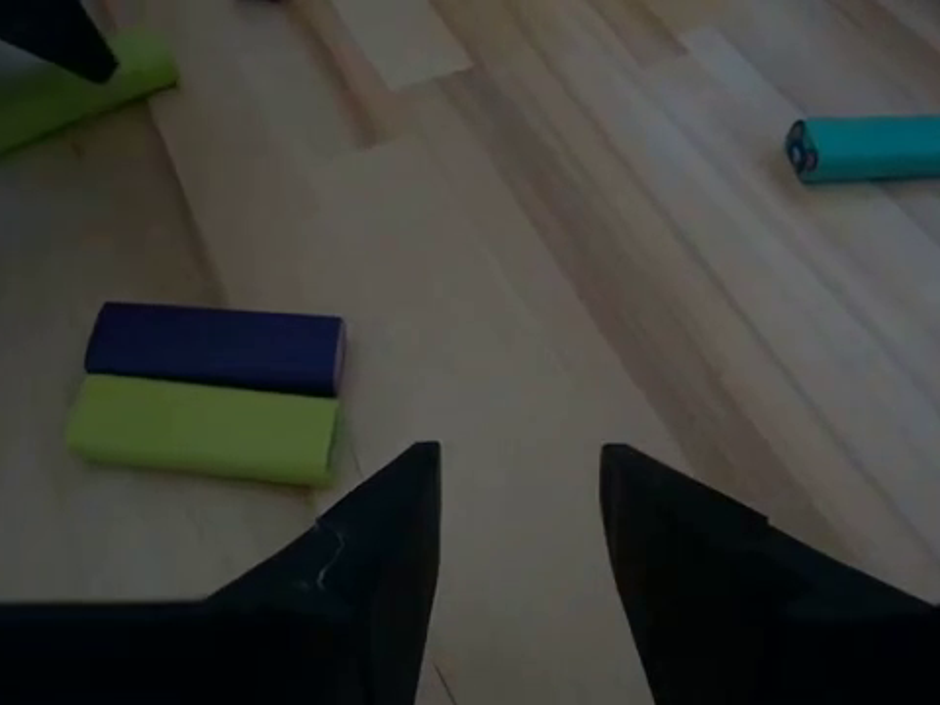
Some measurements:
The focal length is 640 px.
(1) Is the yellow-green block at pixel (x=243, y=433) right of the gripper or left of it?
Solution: My answer: left.
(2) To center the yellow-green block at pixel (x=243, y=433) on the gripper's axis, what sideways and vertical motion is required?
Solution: The alignment correction needed for the yellow-green block at pixel (x=243, y=433) in gripper coordinates is 7.4 cm to the left and 2.8 cm down.
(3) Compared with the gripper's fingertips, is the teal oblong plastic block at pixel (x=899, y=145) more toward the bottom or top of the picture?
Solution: The teal oblong plastic block at pixel (x=899, y=145) is nearer the top of the picture than the gripper's fingertips.
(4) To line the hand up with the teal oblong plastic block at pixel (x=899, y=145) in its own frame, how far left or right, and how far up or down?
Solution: In gripper coordinates, pointing the fingers straight at the teal oblong plastic block at pixel (x=899, y=145) calls for a shift of 16.3 cm to the right and 4.7 cm up.
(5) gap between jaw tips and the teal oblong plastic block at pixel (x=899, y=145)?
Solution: Around 24.0 cm to the teal oblong plastic block at pixel (x=899, y=145).
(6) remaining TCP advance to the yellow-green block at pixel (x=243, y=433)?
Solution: It's 6.6 cm.
